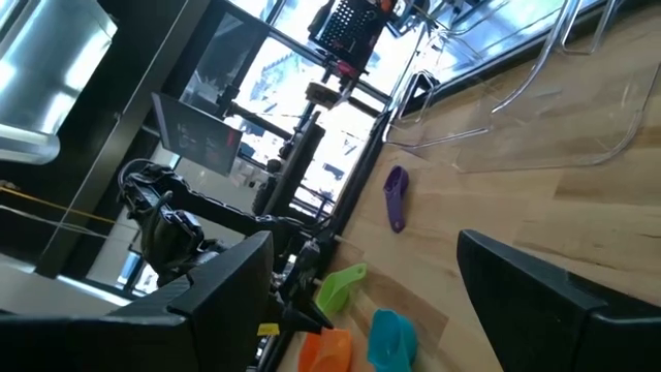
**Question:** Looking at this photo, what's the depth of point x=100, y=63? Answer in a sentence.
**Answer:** It's about 300 cm away.

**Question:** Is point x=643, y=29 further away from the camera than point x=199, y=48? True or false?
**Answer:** False

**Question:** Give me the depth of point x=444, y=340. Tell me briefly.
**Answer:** Maybe 33 cm.

